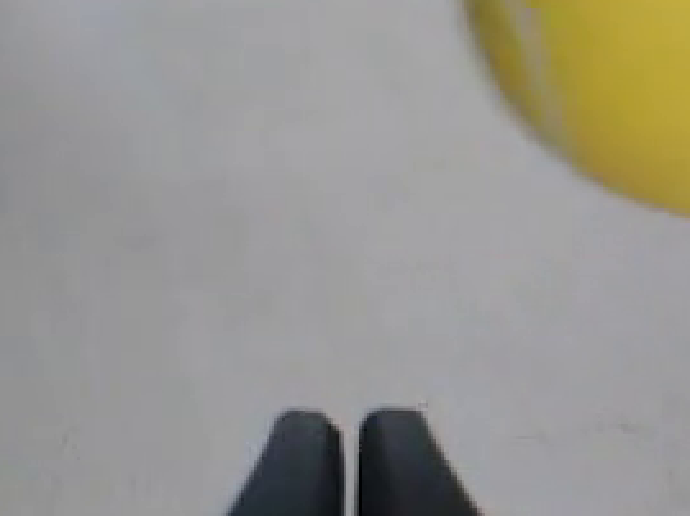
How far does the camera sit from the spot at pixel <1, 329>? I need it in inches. 16.4
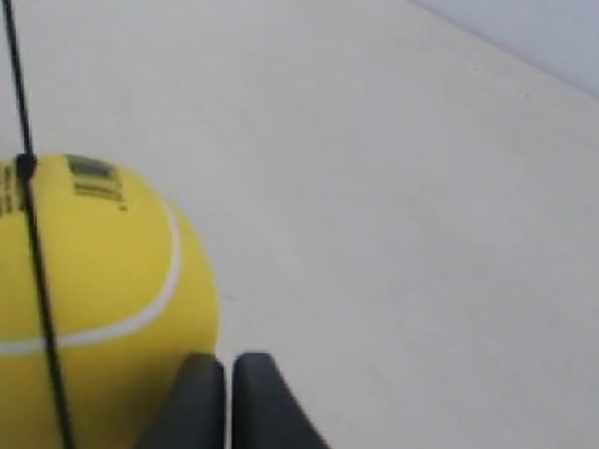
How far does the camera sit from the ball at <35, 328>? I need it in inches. 4.1
